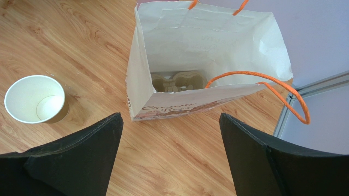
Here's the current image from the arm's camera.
fingertip approach offset of the bag at (205, 36) ... 0.202 metres
the bag at (205, 36) left/right of gripper ... right
the pulp carrier at (179, 81) lateral offset from the fingertips ... 0.018 metres right
TCP to the pulp carrier at (179, 81) along tool axis ... 0.249 metres
